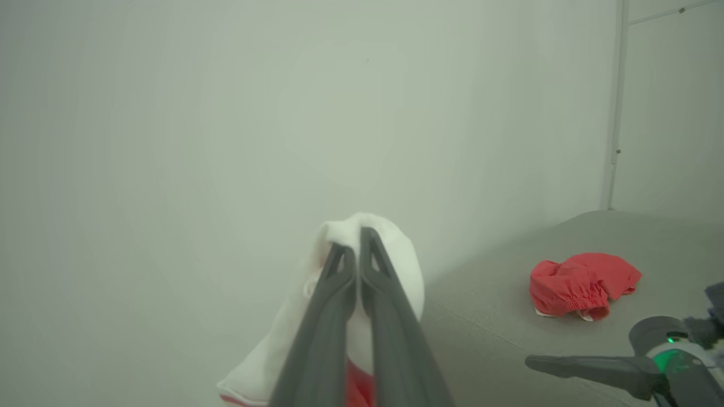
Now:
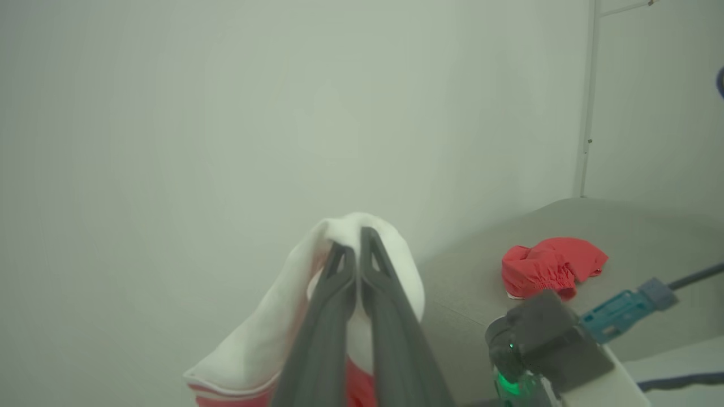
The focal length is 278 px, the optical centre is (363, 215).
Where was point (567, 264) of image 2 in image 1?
[599, 282]
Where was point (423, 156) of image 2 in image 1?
[446, 167]
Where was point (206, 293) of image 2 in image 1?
[231, 301]
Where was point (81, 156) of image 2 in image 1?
[119, 167]
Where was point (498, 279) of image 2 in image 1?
[525, 295]
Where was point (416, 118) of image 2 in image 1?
[439, 129]
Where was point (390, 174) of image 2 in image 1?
[413, 185]
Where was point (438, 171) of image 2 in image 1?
[460, 182]
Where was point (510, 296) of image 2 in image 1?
[539, 313]
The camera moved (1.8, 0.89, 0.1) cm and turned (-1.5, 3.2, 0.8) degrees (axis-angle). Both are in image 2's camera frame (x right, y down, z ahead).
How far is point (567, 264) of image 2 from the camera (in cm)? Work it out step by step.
Same point in image 1: (599, 282)
Lens distortion: too large to triangulate
Depth ≈ 50.2 cm
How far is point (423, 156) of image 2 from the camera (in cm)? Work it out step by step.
Same point in image 1: (446, 167)
Lens distortion: small
With the camera's turn undone = (446, 167) rotated by (1.5, -3.2, -0.8) degrees = (429, 159)
Shift in x = 429 − 423 = 6 px, too small to triangulate
Depth ≈ 82.4 cm
